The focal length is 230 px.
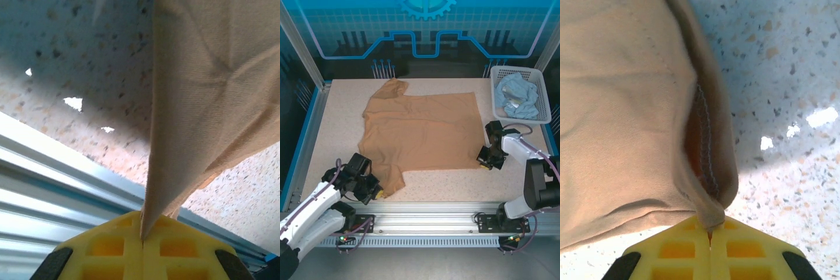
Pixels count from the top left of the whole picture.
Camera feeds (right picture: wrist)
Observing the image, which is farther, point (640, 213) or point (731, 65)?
point (640, 213)

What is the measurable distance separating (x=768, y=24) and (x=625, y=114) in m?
0.068

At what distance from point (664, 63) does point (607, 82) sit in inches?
1.03

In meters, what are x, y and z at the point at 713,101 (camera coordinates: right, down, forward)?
(0.006, -0.016, 0.092)

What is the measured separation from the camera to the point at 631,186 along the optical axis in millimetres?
121

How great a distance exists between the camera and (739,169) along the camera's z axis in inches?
4.13

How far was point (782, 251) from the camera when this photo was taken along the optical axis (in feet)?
0.201

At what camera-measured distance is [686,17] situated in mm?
78

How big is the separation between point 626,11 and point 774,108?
0.214ft

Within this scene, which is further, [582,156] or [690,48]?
[582,156]

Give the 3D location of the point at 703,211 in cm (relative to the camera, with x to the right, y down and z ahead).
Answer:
(0.2, 2.9, 9.0)

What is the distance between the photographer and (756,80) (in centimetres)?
8.6

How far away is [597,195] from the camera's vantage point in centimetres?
12.7

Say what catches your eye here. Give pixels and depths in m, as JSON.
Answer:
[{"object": "stitched hem", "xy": [706, 146], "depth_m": 0.101}]

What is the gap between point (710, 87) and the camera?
3.49 inches

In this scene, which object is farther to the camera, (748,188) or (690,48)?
(748,188)

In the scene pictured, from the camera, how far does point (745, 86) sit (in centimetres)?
8.7

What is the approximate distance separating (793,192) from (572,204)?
0.122 m
